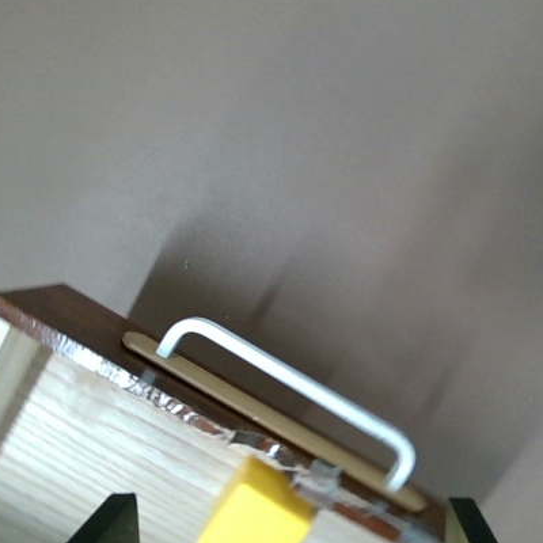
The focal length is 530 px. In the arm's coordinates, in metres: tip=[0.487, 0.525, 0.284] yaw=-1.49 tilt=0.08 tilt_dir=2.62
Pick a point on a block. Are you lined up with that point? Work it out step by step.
Block: at (261, 520)
Where the gripper would land: (331, 327)
Error right in the picture ≈ -0.036 m
Error up in the picture ≈ -0.080 m
Picture right, in the arm's axes = (cos(yaw), sin(yaw)) = (cos(-1.49), sin(-1.49)) = (0.081, -0.997)
Picture up, in the arm's axes = (-sin(yaw), cos(yaw)) = (0.997, 0.081)
Move = error right * picture right + error up * picture up = -0.036 * (0.081, -0.997) + (-0.080) * (0.997, 0.081) = (-0.083, 0.029) m
Goal = tip + move = (0.487, 0.525) + (-0.083, 0.029) = (0.404, 0.554) m
Length of the move = sqrt((-0.083)^2 + 0.029^2) = 0.088 m
Lined up (within 0.02 m)? 0.088 >= 0.02, so no
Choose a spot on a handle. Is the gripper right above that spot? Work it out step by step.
Handle: at (217, 334)
Where the gripper would land: (331, 327)
Error right in the picture ≈ -0.060 m
Error up in the picture ≈ 0.026 m
Picture right, in the arm's axes = (cos(yaw), sin(yaw)) = (cos(-1.49), sin(-1.49)) = (0.081, -0.997)
Picture up, in the arm's axes = (-sin(yaw), cos(yaw)) = (0.997, 0.081)
Move = error right * picture right + error up * picture up = -0.060 * (0.081, -0.997) + 0.026 * (0.997, 0.081) = (0.021, 0.062) m
Goal = tip + move = (0.487, 0.525) + (0.021, 0.062) = (0.508, 0.587) m
Length of the move = sqrt(0.021^2 + 0.062^2) = 0.065 m
Lined up (within 0.02 m)? 0.065 >= 0.02, so no
